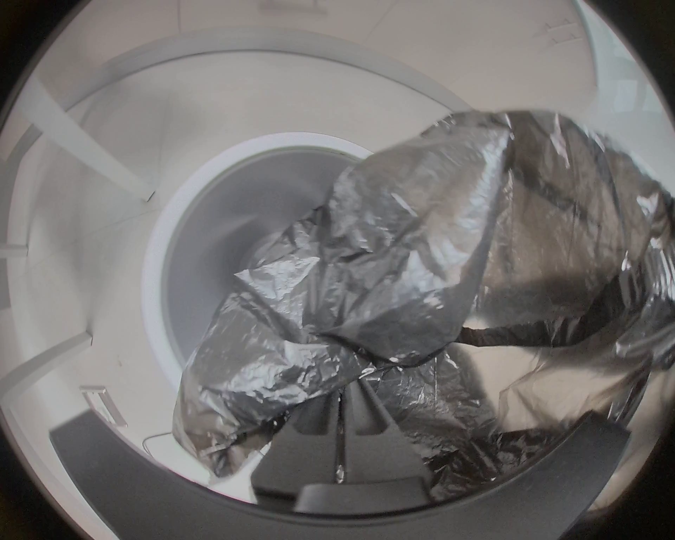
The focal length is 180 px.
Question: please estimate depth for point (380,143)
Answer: 42.5 cm.

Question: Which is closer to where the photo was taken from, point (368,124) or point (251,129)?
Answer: Point (251,129).

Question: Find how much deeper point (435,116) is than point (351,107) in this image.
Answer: 15.0 cm.

